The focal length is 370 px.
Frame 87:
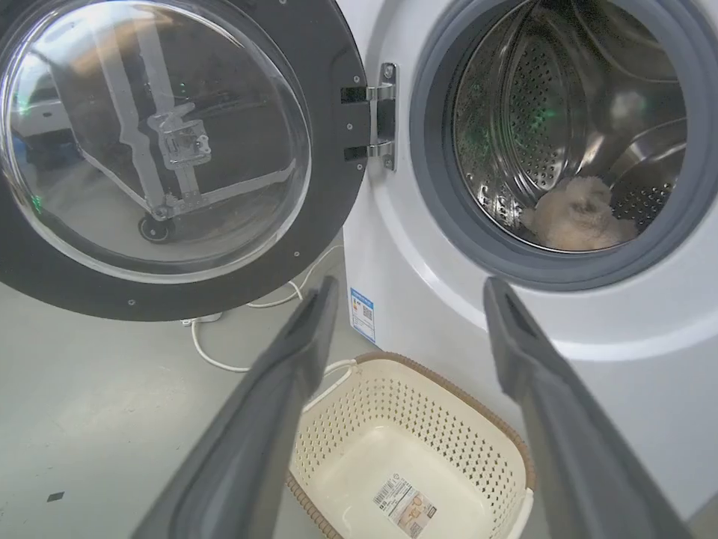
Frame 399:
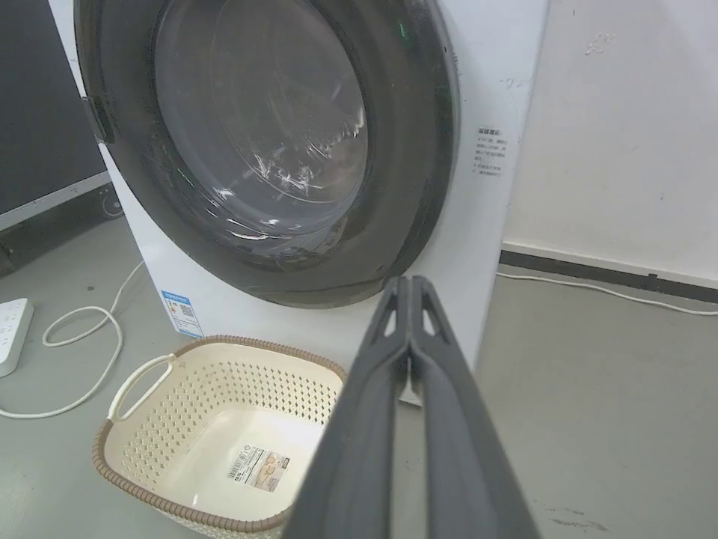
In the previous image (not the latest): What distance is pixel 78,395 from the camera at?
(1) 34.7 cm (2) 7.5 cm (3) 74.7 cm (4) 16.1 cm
(3) 74.7 cm
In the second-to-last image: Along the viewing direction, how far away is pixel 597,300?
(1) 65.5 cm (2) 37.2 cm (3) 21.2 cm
(2) 37.2 cm
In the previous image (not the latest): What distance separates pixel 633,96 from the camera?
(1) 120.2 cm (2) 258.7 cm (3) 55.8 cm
(3) 55.8 cm
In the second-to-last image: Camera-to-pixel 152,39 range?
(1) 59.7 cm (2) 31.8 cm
(2) 31.8 cm
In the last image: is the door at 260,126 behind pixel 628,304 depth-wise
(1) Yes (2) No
(2) No
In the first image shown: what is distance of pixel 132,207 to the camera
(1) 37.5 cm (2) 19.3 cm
(1) 37.5 cm
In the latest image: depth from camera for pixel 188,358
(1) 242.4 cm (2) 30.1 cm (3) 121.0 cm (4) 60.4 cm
(4) 60.4 cm
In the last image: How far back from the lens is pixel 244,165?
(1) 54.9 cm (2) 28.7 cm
(1) 54.9 cm
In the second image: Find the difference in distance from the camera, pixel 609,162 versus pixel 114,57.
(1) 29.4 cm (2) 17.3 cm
(1) 29.4 cm
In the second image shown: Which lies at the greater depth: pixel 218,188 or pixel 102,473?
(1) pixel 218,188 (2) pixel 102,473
(1) pixel 218,188
